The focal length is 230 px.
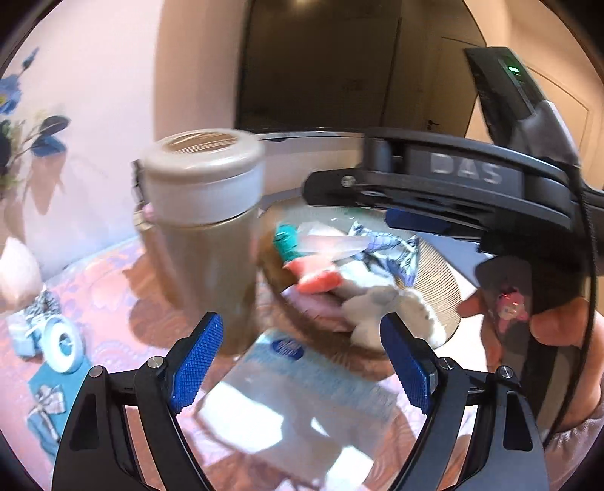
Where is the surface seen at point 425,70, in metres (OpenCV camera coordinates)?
(0.278, -0.397, 0.334)

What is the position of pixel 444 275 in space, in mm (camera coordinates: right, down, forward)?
(210, 34, 286)

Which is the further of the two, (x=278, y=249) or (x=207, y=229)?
(x=278, y=249)

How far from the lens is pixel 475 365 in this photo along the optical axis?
0.238 meters

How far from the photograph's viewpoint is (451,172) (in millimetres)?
55

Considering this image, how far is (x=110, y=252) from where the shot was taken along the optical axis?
28.2cm

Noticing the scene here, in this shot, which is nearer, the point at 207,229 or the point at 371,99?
the point at 207,229

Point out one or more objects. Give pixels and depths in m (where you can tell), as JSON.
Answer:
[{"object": "orange packet", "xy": [317, 279], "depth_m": 0.215}, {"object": "tissue pack", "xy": [302, 381], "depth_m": 0.157}, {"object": "bowl", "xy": [441, 279], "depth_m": 0.288}, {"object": "tall beige canister", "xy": [204, 211], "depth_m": 0.098}, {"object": "tape roll", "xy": [62, 343]}]

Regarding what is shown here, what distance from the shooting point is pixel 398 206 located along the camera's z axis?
7.8 centimetres

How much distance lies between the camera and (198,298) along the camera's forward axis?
143 millimetres

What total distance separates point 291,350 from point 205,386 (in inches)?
3.92

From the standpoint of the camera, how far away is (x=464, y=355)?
251 mm

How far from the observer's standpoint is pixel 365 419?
0.446ft

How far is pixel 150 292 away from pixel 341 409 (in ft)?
0.824

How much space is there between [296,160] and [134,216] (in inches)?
14.12

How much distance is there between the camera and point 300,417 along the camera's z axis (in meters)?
0.136

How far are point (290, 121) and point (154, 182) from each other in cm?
24.0
